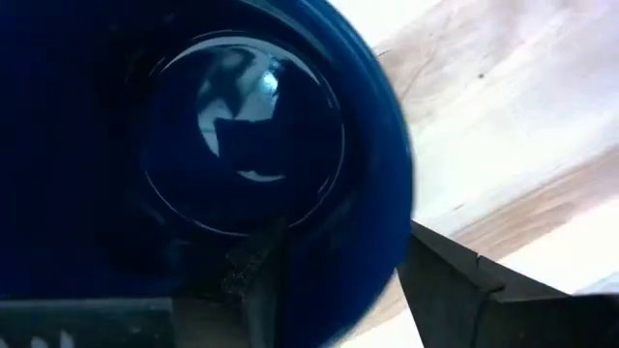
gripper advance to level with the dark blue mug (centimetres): 4.2
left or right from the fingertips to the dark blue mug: left
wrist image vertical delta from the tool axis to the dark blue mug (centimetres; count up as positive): 2.8
